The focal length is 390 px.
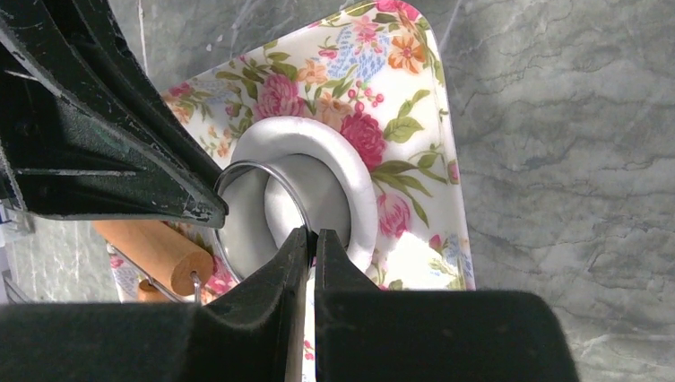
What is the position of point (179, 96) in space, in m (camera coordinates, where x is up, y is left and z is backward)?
(0.053, 0.089, -0.217)

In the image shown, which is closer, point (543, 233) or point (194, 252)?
point (543, 233)

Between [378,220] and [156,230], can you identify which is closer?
[378,220]

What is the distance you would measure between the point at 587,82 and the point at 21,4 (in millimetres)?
175

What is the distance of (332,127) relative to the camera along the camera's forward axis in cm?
17.0

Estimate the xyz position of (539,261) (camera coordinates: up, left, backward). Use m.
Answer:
(-0.024, -0.069, -0.133)

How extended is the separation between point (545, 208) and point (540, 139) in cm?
2.3

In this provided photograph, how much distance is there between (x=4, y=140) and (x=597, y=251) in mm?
206

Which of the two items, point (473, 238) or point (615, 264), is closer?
point (615, 264)

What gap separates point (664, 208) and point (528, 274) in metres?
0.04

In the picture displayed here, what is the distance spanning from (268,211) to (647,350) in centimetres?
14.8

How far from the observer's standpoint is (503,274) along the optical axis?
0.14 m

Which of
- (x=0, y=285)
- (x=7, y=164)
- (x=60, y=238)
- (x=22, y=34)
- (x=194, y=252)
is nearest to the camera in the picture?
(x=22, y=34)

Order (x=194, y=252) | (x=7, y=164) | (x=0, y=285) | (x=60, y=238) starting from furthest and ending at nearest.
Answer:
(x=0, y=285) > (x=60, y=238) > (x=194, y=252) > (x=7, y=164)

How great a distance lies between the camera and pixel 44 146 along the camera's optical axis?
0.494ft

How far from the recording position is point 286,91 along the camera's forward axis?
0.18 meters

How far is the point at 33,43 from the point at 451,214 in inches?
6.00

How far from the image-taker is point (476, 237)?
14.4cm

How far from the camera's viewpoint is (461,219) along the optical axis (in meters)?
0.14

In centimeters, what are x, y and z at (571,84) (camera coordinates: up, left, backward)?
(3.2, -7.0, -11.7)

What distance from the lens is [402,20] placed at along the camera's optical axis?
132 mm

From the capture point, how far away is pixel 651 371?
12.0 centimetres

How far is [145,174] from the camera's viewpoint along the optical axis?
6.31 inches
